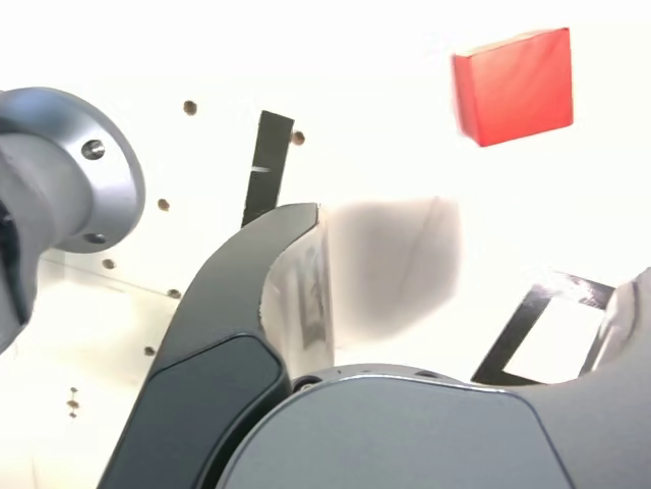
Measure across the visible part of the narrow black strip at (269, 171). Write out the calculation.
True span ≈ 1.8 cm
Opposite edges: (252, 168), (281, 174)
Span in pixels = √((281 − 252)² + (174 − 168)²) = 30 px
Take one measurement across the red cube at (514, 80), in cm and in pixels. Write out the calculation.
True span ≈ 4.1 cm
Opposite edges: (505, 41), (528, 135)
Span in pixels = √((528 − 505)² + (135 − 41)²) = 97 px
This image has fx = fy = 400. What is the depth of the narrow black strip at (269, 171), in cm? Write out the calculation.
Distance from the camera = focal length × true span / span in pixels = 400 × 1.8 / 30 = 24.0 cm
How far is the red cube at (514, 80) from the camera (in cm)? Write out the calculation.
Distance from the camera = focal length × true span / span in pixels = 400 × 4.1 / 97 = 16.9 cm
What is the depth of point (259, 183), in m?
0.244
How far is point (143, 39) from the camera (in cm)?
21.3
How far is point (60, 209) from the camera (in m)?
0.215
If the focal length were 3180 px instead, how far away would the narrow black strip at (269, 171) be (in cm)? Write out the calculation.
Distance from the camera = focal length × true span / span in pixels = 3180 × 1.8 / 30 = 190.8 cm
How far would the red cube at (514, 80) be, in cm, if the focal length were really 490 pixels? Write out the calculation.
Distance from the camera = focal length × true span / span in pixels = 490 × 4.1 / 97 = 20.7 cm
